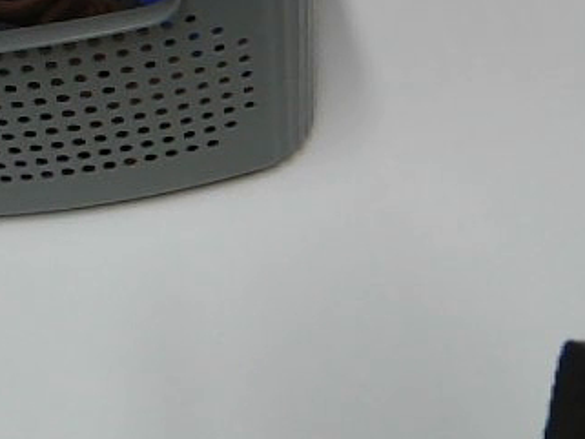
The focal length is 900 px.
For this frame, decide whether the end effector is aligned with the basket at (70, 104) to within 3cm. Yes or no? -> no
Is the basket at (70, 104) beyond where the jaws end up after a 50cm advance along their pointing direction? Yes or no? -> no
